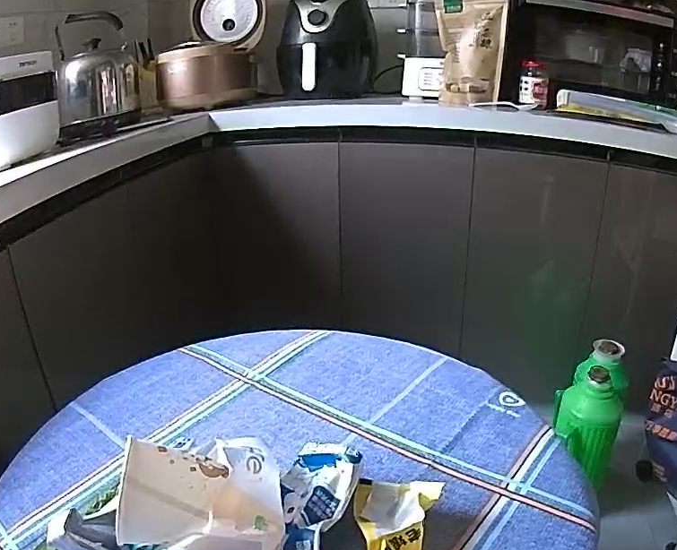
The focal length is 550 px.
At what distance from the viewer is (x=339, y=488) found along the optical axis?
382mm

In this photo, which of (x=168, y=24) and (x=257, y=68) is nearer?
(x=257, y=68)

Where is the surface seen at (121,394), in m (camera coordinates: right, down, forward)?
(-0.252, 0.123, 0.590)

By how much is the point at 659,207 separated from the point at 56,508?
4.149ft

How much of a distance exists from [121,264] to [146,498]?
0.751m

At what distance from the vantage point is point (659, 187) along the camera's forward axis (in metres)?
1.106

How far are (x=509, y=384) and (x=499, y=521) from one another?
1024 millimetres

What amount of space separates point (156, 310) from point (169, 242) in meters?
0.150

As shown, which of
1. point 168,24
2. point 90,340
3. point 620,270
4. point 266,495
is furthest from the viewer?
point 168,24

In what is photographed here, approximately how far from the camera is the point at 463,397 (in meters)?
0.546

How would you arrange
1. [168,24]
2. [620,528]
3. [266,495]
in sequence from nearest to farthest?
[266,495]
[620,528]
[168,24]

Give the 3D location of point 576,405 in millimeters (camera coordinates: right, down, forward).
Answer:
(457, 240, 971)

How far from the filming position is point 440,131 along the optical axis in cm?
119.7

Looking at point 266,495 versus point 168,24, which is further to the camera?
point 168,24

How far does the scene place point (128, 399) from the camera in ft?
1.906

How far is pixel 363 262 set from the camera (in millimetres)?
1329

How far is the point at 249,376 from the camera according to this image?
0.607 metres

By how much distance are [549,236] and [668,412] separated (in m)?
0.481

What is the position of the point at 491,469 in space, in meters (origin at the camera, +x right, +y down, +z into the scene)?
(0.132, 0.166, 0.441)

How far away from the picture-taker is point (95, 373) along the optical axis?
901mm

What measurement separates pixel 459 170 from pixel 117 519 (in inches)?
41.99

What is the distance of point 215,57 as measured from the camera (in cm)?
132.0

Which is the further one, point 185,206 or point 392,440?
point 185,206
